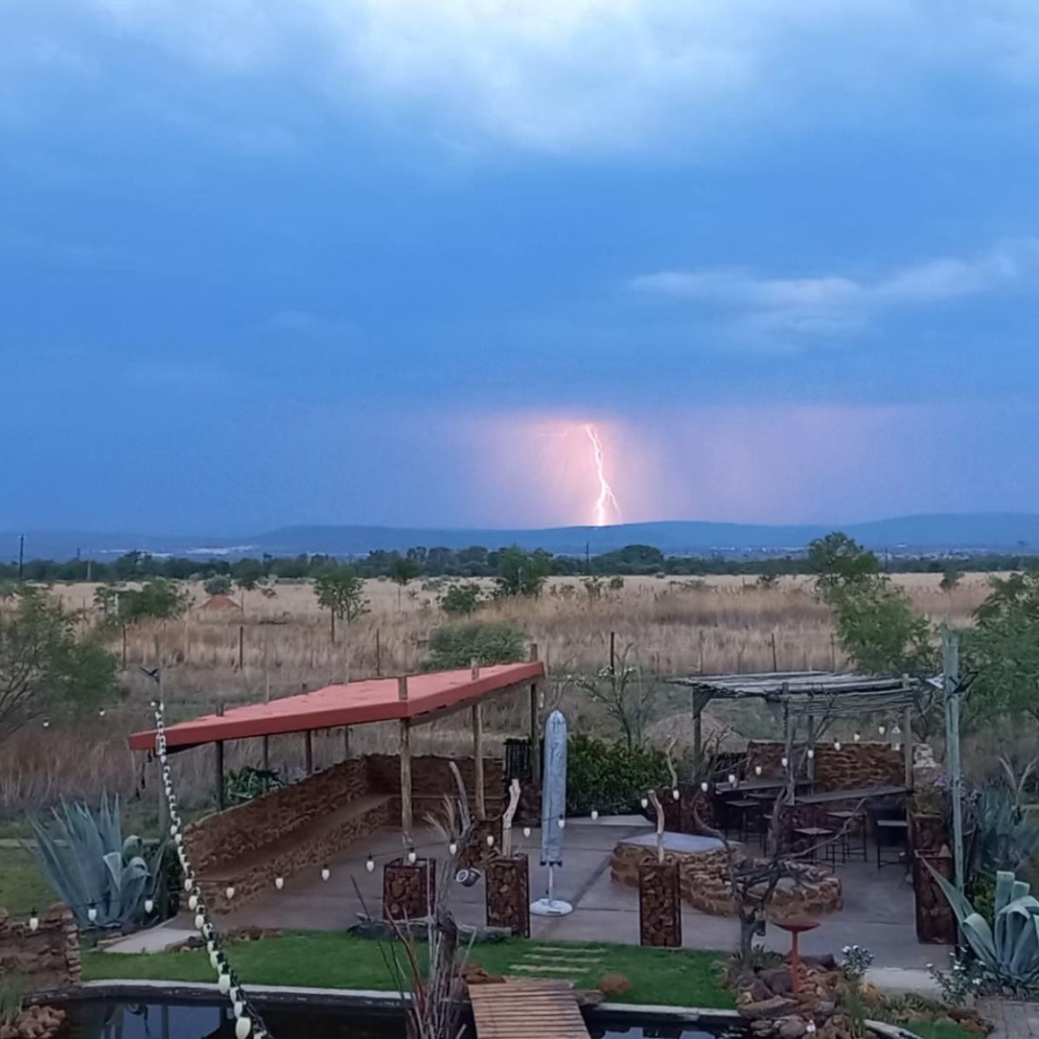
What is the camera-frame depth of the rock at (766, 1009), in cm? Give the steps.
Edge pixels: (739, 1015), (796, 1001)
Physical size parallel to the image plane ≈ 39.3 cm
Size in pixels = √((796 - 739)² + (1015 - 1001)²) = 59 px
Focal length ≈ 1340 px
Depth = focal length · physical size / size in pixels = 1340 · 39.3 / 59 = 892.6 cm
